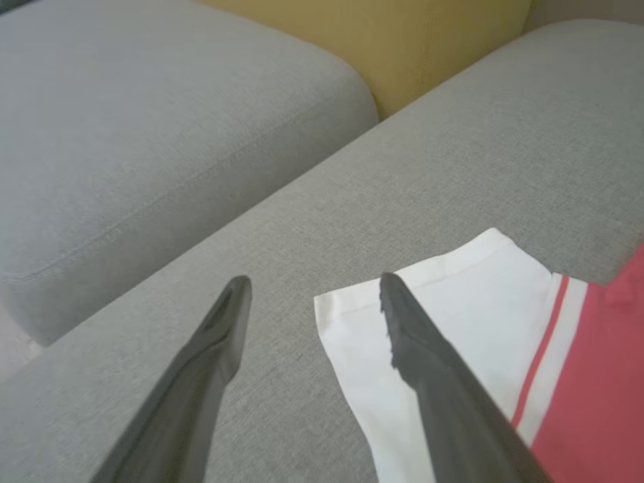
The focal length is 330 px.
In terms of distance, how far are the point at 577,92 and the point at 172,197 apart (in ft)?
1.416

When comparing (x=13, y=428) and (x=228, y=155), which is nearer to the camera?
(x=13, y=428)

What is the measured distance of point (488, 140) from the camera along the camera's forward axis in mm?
290

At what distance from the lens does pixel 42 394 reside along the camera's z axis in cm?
20.2

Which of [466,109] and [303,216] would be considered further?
[466,109]

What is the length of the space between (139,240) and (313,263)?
227mm

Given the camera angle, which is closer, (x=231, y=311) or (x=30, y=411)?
(x=231, y=311)

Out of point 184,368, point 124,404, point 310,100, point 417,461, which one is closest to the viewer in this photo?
point 184,368

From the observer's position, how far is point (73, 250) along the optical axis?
1.065 feet

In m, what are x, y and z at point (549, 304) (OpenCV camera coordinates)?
(0.127, 0.035, 0.183)

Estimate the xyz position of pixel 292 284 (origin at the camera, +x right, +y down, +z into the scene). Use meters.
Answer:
(-0.020, 0.029, 0.222)

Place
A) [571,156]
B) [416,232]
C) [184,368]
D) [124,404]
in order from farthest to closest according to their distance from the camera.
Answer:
[571,156] > [416,232] > [124,404] > [184,368]

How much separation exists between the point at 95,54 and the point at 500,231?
0.671 meters

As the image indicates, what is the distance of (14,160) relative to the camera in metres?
0.390

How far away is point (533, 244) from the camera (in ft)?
0.703

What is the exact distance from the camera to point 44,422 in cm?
18.7

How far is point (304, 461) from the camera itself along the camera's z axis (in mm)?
154

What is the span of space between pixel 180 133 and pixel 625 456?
0.453 metres

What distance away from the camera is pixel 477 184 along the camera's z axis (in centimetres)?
25.5

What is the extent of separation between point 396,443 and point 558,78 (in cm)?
39.5

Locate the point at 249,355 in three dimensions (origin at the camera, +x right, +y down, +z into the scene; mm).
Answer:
(-43, 69, 193)

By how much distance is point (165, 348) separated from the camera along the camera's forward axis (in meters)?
0.206

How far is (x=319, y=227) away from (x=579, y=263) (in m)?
0.171
